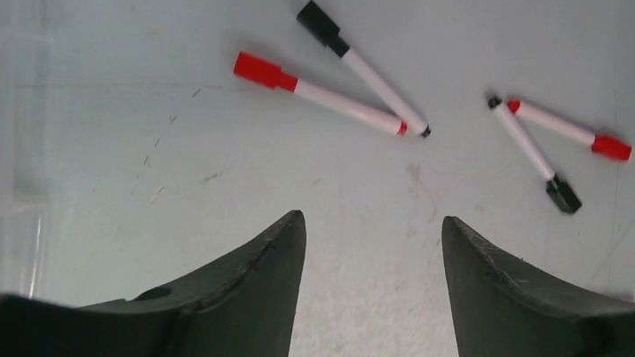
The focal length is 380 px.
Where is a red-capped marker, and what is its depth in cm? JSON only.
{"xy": [254, 68], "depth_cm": 20.8}
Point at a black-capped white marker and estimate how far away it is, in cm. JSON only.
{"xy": [316, 21], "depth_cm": 21.2}
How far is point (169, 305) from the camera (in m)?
0.07
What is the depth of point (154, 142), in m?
0.21
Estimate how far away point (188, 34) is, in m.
0.21
